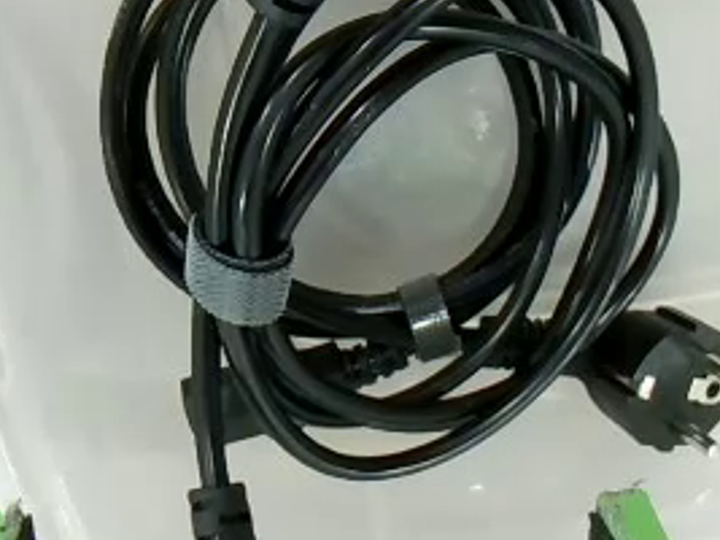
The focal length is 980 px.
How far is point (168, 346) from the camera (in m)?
0.272
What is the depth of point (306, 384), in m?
0.214
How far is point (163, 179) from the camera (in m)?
0.258
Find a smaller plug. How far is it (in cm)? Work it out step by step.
Location: (662, 373)
Edges: (635, 438), (680, 314)
Size in the image = √((680 − 635)² + (438 − 314)²) = 132 px
Real size ≈ 3.5 cm
Distance from the camera = focal length × real size / size in the image = 980 × 3.5 / 132 = 26.0 cm
